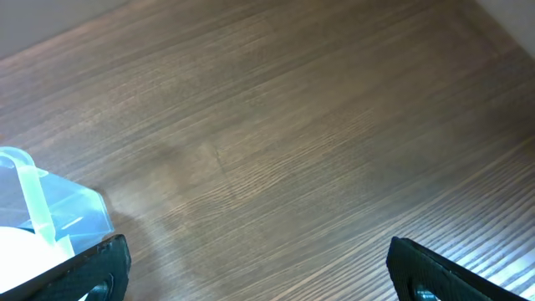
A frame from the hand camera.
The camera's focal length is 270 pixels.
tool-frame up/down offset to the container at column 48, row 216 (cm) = 8.2 down
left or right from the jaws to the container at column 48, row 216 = left
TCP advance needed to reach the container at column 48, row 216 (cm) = 11.9
